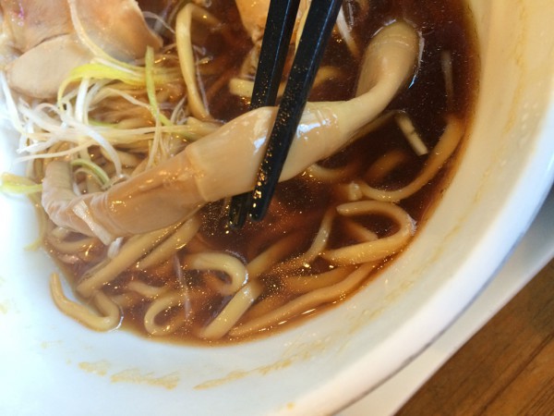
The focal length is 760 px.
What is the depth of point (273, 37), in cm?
25.3
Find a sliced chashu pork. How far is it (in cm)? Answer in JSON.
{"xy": [47, 66], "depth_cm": 30.2}
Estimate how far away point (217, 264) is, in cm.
28.2
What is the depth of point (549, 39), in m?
0.23
